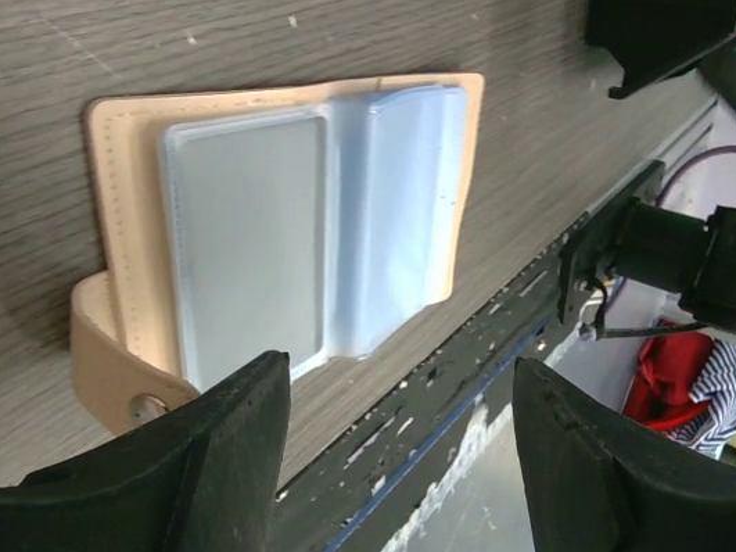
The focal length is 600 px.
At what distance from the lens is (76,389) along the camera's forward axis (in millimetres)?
146

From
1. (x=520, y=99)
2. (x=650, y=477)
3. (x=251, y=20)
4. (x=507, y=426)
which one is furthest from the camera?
(x=507, y=426)

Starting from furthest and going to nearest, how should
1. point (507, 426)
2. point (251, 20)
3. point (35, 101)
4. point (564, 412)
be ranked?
point (507, 426), point (251, 20), point (35, 101), point (564, 412)

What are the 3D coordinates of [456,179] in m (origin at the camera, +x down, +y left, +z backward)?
(-0.040, -0.037, -0.250)

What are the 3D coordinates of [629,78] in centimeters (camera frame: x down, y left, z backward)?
(-10.8, -14.3, -32.0)

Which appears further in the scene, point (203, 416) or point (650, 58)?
point (650, 58)

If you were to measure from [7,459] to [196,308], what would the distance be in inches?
2.29

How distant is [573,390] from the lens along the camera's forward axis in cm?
11.1

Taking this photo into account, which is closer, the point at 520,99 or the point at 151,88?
the point at 151,88

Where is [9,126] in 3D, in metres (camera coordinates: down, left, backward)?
(-0.031, 0.074, -0.129)

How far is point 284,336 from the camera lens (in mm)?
203

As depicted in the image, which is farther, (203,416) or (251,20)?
(251,20)

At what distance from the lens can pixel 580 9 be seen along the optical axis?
31.5cm

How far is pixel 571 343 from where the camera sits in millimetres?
498

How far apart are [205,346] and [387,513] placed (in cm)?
19.3

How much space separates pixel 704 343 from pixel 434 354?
632 mm

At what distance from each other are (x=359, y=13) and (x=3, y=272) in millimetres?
127

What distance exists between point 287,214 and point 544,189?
21.6 centimetres

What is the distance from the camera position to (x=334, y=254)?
0.209 meters

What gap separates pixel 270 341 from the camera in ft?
0.651

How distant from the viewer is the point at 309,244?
0.650 feet

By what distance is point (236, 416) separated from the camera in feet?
0.336

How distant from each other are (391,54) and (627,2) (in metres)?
0.170
